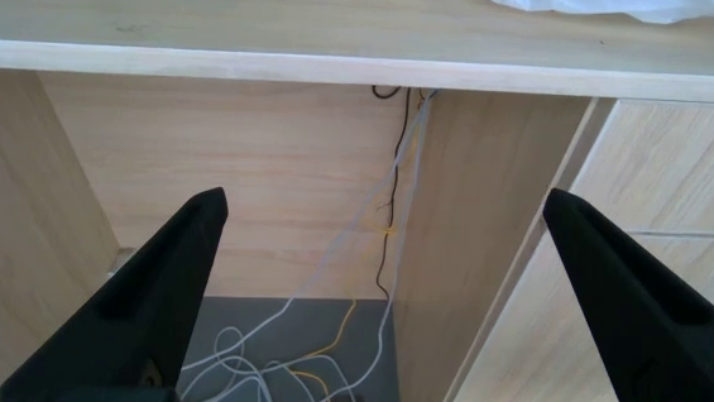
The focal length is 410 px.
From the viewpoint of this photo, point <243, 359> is 108.2 centimeters away.
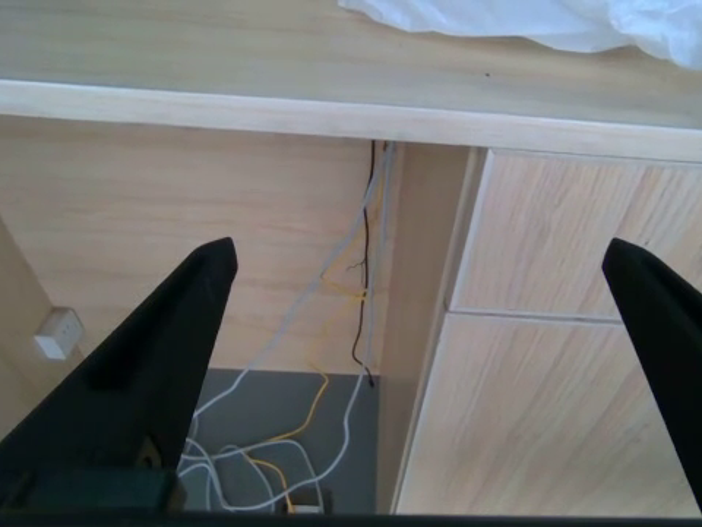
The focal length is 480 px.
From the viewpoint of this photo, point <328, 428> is 109.7 centimeters away.
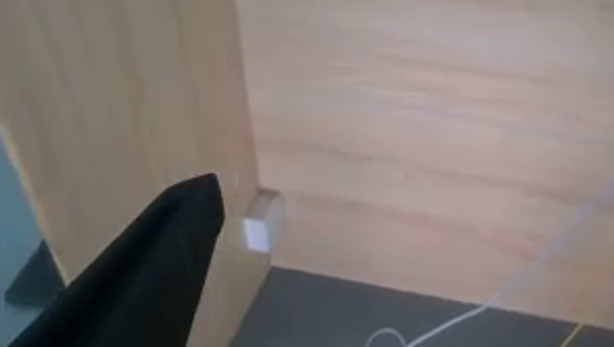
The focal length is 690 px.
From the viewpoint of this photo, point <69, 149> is 76.5 centimeters away.
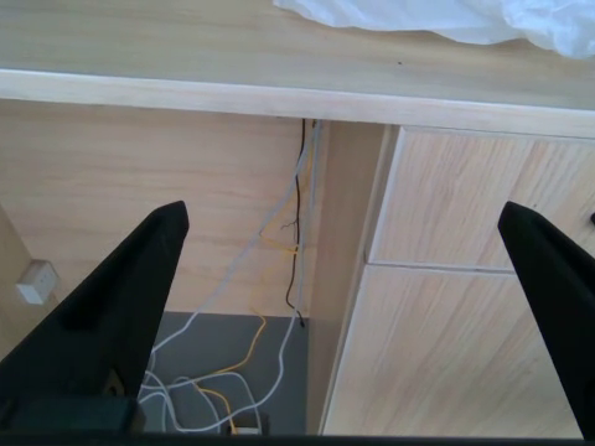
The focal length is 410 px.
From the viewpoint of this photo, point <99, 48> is 26.4 centimeters away.
